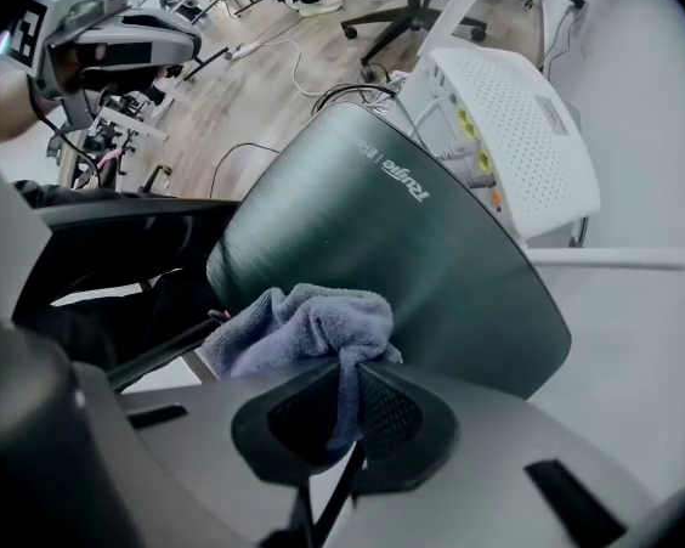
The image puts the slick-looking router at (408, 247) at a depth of 9.3 cm.
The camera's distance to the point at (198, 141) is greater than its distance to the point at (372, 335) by 63.9 cm.
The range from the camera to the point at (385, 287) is 9.8 cm.
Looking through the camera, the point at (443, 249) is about 8.9 cm away.
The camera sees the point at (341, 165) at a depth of 9.7 cm.
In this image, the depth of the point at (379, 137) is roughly 9.0 cm.
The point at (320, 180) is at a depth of 10.1 cm.
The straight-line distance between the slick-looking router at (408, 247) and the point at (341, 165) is 6.1 cm.
